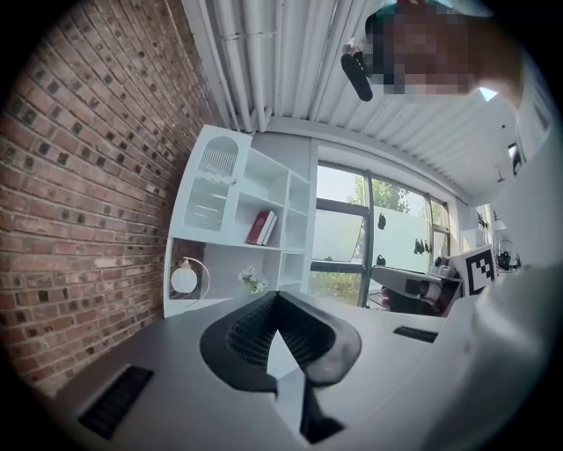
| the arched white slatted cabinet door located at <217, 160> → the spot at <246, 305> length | 79.1 cm. |
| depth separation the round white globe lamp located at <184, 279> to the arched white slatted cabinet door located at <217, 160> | 12.2 cm. |
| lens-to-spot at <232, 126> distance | 135.7 cm. |
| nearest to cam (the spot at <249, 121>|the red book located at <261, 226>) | The red book located at <261, 226>. |
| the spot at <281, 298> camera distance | 9.5 cm. |
